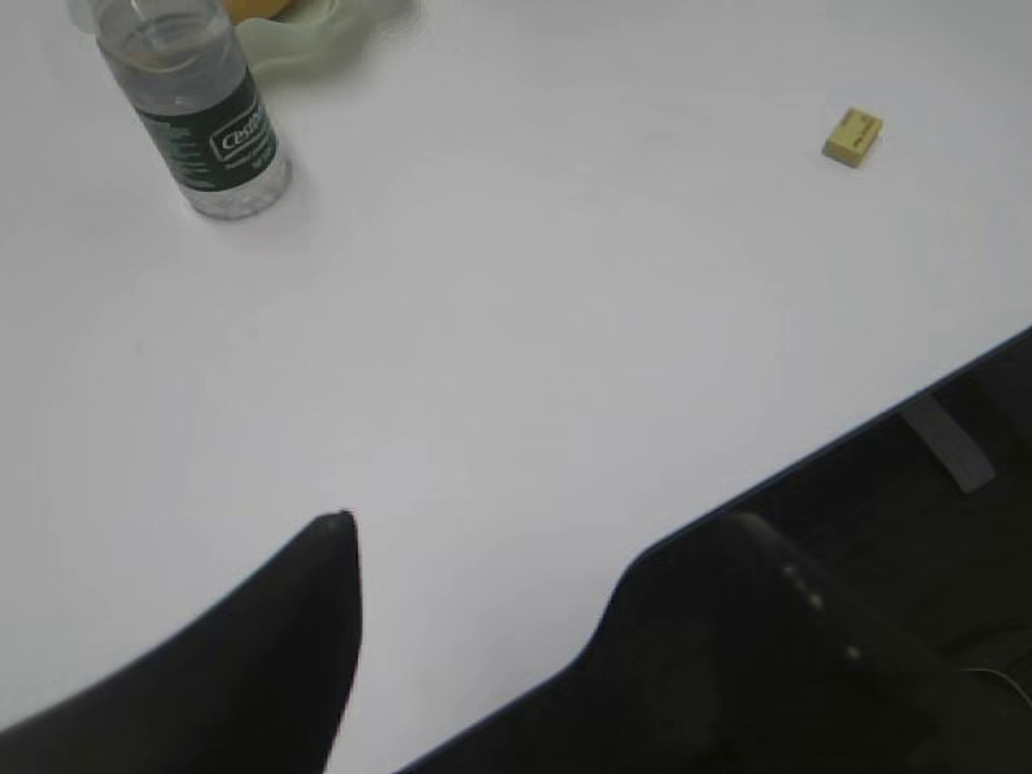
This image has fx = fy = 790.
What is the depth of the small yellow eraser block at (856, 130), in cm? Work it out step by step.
Real size ≈ 3.1 cm
Endpoints: (838, 160), (866, 115)
Size in the image = √((866 − 838)² + (160 − 115)²) = 53 px
Depth = focal length × real size / size in the image = 790 × 3.1 / 53 = 46.2 cm
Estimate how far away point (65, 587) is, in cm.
33.3
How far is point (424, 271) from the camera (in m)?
0.414
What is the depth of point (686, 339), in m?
0.390
